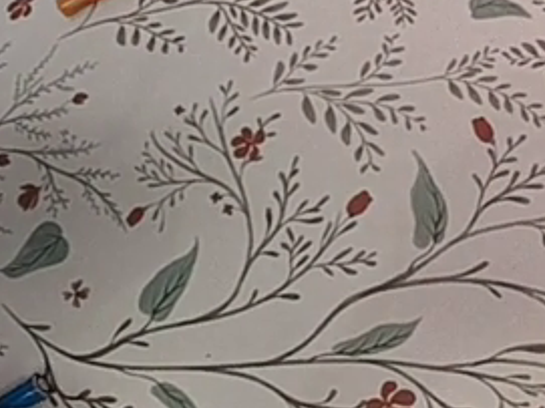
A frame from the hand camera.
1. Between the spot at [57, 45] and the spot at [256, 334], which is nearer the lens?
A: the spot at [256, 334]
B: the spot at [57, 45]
A
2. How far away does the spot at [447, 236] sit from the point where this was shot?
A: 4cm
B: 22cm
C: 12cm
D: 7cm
B
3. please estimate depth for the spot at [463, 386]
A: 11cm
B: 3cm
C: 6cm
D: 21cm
D
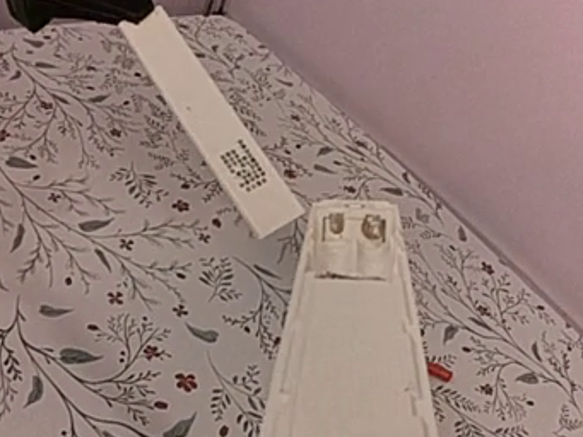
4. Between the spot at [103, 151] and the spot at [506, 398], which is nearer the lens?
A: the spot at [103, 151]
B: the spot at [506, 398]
B
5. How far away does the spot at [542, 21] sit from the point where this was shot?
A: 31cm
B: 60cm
B
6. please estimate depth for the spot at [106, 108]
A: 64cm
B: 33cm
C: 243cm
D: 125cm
A
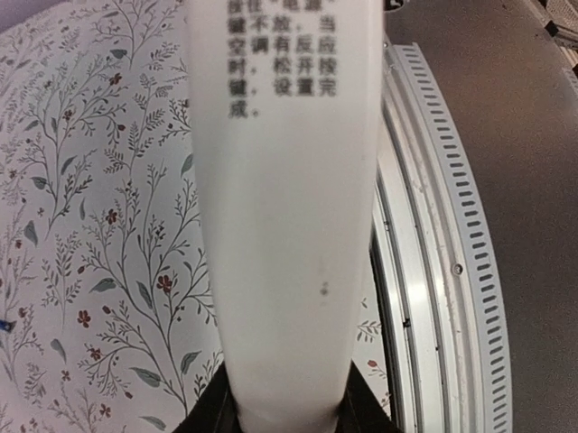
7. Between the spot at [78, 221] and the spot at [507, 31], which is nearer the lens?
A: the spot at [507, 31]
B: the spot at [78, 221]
B
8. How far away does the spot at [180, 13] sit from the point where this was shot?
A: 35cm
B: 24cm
A
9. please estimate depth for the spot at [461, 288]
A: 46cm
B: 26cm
B
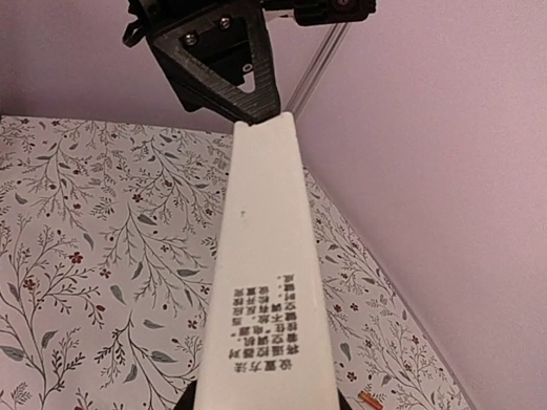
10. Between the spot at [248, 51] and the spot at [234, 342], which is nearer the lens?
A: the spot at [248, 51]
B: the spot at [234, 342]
B
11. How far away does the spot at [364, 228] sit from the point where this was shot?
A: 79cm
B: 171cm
A
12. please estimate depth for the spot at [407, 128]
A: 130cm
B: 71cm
B
